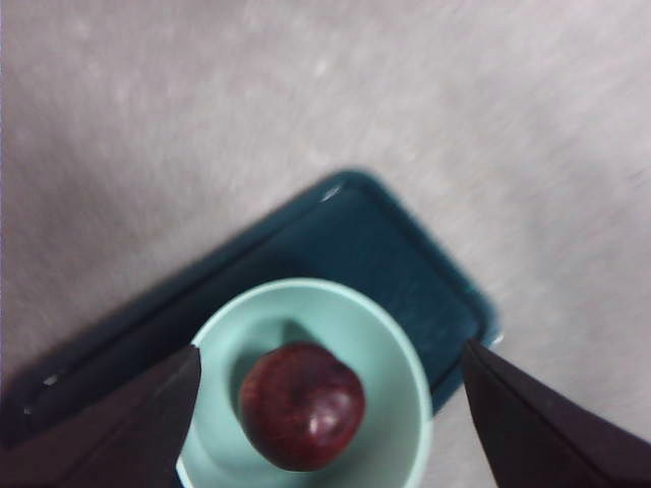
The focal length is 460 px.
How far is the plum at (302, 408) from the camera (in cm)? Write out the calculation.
Real size: about 6.0 cm
Edge pixels: (252, 369), (347, 444)
Size in pixels = sqrt((347 - 252)^2 + (444 - 369)^2) = 121 px
Depth = focal length * real size / size in pixels = 460 * 6.0 / 121 = 22.8 cm
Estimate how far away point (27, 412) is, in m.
0.228
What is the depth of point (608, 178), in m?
0.421
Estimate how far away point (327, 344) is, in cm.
27.4
